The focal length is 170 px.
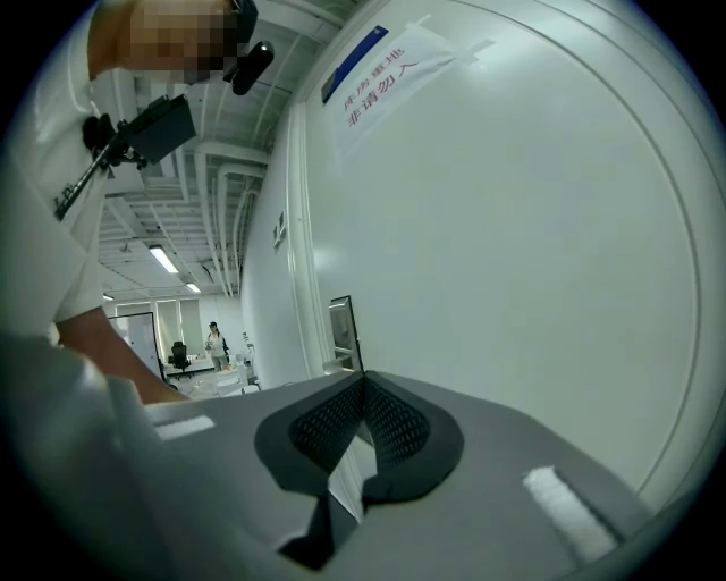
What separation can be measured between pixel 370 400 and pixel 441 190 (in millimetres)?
209

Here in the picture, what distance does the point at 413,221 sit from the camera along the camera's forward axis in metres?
0.201

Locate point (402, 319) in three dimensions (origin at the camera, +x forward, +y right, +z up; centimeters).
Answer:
(22.9, 5.1, -4.2)

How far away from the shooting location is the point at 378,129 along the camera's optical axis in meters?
0.223

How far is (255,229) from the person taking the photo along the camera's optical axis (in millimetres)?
1230

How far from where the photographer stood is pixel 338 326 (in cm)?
34.0

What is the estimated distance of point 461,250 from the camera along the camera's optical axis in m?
0.160

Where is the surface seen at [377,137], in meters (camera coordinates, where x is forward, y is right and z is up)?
(0.228, 0.021, 0.249)

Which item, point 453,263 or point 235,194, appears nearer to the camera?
point 453,263

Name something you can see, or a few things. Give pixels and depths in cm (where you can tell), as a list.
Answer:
- plate [345,328]: 32.4 cm
- paper sign [386,68]

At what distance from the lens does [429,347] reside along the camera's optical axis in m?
0.197

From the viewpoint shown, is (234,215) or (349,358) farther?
(234,215)

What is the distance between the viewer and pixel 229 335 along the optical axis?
11.116ft

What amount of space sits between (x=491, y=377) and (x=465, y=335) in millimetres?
52

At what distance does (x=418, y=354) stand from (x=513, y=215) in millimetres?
189

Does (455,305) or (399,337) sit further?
(399,337)

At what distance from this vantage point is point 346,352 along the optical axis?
32.6 cm

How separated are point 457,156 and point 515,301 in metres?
0.160
